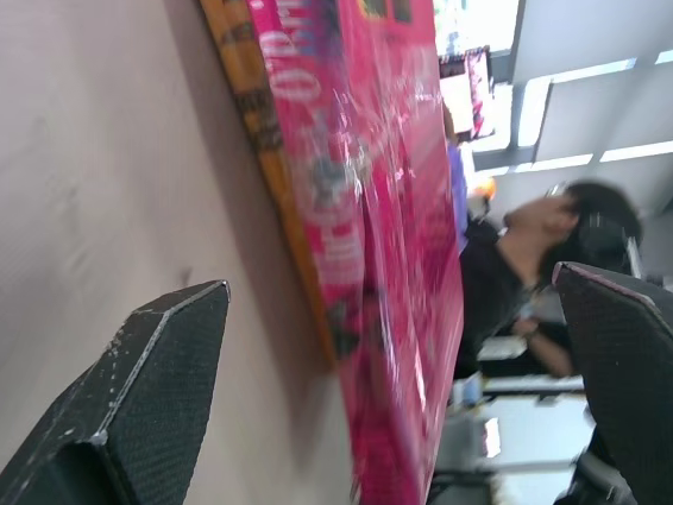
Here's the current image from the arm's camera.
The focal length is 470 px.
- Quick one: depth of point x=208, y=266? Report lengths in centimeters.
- In camera coordinates, point x=208, y=266 has a depth of 14.2 centimeters.
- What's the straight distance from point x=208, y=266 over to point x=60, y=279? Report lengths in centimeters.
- The vector from point x=208, y=266 to point x=60, y=279 has a length of 4.9 centimeters.
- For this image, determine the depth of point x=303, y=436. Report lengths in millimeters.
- The range from the camera to point x=303, y=436 is 194 millimeters.
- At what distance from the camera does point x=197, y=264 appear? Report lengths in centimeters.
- In this image, the depth of point x=197, y=264 is roughly 13.8 centimeters.
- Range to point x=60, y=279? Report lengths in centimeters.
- Along the camera's viewing axis, point x=60, y=279 is 9.8 centimeters out.
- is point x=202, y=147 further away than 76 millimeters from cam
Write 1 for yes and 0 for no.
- 1
